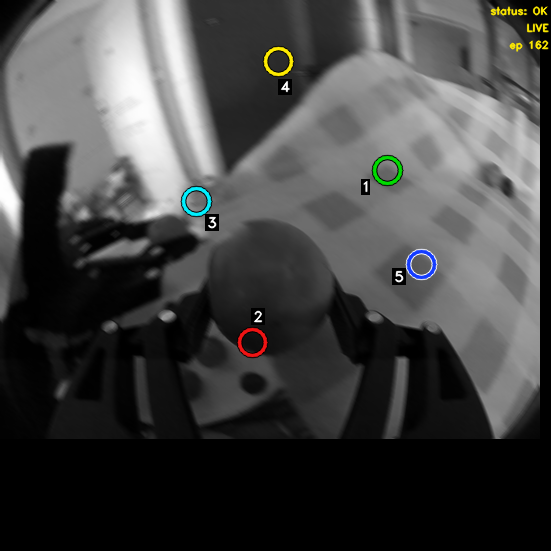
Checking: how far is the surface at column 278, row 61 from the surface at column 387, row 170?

about 0.578 metres

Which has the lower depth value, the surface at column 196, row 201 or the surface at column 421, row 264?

the surface at column 421, row 264

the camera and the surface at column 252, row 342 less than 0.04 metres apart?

nope

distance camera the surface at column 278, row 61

about 0.561 metres

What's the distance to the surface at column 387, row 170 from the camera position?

about 0.272 metres

